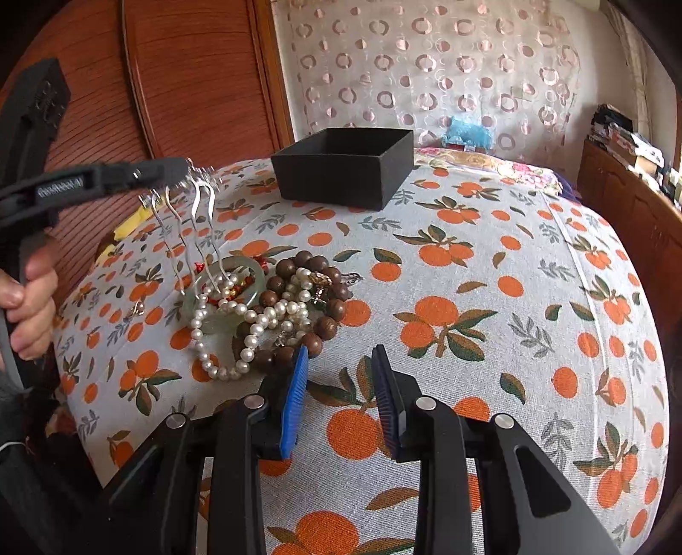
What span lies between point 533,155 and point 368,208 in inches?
80.10

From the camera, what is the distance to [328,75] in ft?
5.347

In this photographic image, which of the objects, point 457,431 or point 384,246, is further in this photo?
point 384,246

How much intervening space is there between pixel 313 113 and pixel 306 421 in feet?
7.937

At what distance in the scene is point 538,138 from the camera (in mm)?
1274

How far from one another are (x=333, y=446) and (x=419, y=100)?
7.052 feet

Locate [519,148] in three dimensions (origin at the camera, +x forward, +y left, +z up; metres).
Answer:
(1.408, -1.337, 1.037)

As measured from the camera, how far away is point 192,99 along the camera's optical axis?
71.8cm

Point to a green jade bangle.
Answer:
[212,299]

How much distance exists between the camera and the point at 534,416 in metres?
0.097

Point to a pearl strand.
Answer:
(239, 329)

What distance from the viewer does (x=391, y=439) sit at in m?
0.071

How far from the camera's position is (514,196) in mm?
253

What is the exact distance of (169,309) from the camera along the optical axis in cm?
18.9

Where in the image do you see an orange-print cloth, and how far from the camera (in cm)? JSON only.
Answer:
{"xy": [491, 276], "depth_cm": 17.0}

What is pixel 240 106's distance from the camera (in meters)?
0.956

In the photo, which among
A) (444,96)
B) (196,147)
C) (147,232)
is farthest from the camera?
(444,96)

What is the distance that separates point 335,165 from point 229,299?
0.154 meters

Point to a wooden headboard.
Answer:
(192, 77)

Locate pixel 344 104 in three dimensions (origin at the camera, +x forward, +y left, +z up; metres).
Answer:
(1.787, -0.034, 1.512)

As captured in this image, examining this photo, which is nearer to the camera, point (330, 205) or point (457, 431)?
point (457, 431)
